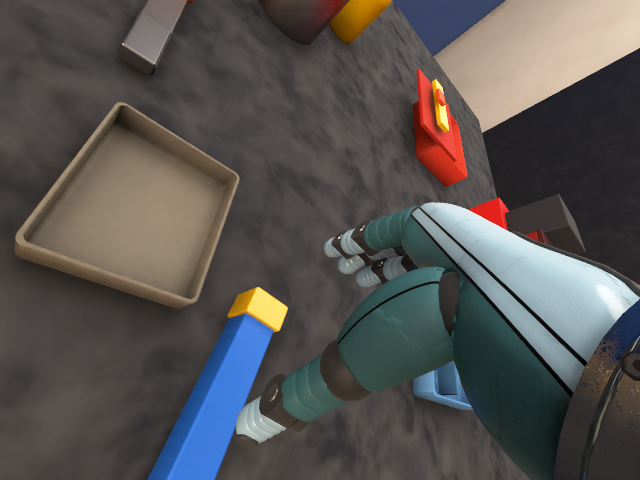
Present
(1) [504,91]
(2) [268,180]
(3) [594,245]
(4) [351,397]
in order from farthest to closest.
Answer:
(1) [504,91] → (3) [594,245] → (2) [268,180] → (4) [351,397]

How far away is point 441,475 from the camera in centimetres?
36.3

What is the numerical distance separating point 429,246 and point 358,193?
1.155 feet

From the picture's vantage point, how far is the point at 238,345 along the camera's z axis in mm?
217

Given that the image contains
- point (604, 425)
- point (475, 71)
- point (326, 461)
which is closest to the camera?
point (604, 425)

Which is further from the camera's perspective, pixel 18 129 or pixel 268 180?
pixel 268 180

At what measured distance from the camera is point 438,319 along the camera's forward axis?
7.4cm

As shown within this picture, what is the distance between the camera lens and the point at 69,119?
0.708ft

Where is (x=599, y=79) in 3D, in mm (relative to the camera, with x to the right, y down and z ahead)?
(1022, -587, 1135)

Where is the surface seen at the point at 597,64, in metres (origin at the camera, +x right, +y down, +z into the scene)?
(1.330, -0.841, 1.488)

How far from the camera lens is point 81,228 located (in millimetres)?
197

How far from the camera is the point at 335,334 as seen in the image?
321 millimetres

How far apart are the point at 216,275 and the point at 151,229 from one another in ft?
0.195

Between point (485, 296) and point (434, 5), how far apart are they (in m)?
2.927

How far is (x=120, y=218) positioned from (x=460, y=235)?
8.63 inches

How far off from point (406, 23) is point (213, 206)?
3.163 ft

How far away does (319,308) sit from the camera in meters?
0.318

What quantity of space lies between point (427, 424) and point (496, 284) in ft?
1.276

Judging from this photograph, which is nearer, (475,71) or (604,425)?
(604,425)

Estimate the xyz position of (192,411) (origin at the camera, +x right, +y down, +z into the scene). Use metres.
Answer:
(-0.079, 0.107, 0.193)

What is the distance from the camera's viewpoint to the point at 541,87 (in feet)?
5.461

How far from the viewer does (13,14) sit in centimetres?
21.3

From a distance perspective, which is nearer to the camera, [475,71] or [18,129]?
[18,129]
